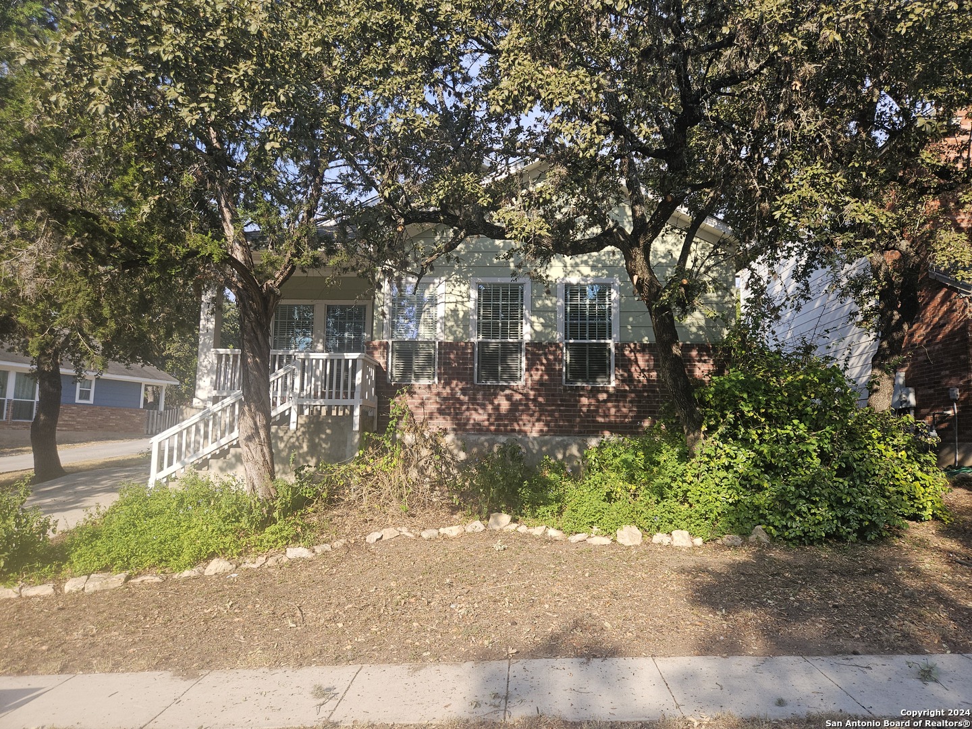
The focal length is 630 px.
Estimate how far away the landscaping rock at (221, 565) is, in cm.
699.6
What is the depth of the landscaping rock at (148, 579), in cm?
674.2
